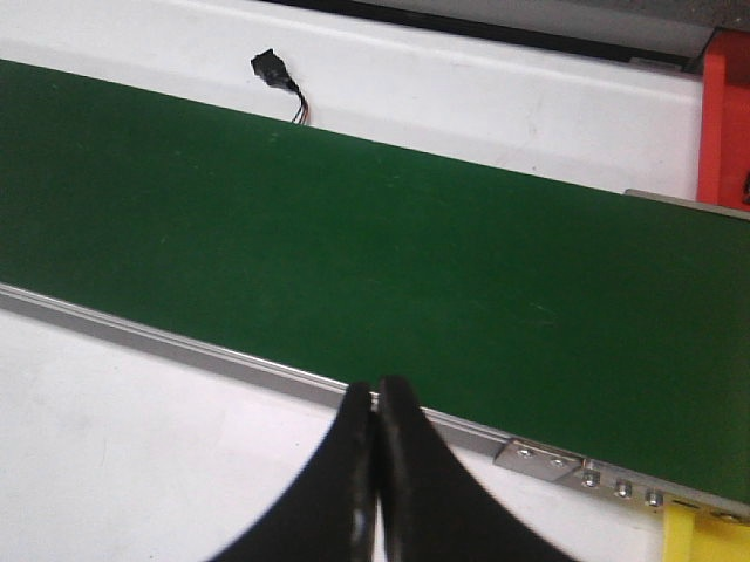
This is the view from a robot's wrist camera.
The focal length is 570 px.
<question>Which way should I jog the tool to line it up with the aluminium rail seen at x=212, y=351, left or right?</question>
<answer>Left.</answer>
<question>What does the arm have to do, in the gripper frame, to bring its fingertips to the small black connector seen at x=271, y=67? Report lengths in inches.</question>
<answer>3.1 inches left, 2.4 inches up, 14.9 inches forward.</answer>
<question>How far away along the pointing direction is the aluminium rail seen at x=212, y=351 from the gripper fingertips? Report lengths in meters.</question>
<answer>0.164 meters.</answer>
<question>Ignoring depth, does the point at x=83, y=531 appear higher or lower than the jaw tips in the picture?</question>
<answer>Lower.</answer>
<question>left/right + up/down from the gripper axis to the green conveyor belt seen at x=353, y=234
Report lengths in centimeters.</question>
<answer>1.2 centimeters left, 2.3 centimeters down.</answer>
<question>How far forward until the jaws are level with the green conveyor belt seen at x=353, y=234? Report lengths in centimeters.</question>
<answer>20.5 centimeters.</answer>
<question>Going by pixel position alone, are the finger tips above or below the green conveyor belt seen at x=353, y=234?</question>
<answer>Below.</answer>
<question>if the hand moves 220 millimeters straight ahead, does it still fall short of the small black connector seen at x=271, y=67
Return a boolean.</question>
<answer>True</answer>
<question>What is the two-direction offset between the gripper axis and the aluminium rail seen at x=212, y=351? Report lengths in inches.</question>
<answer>3.3 inches left, 2.9 inches down.</answer>
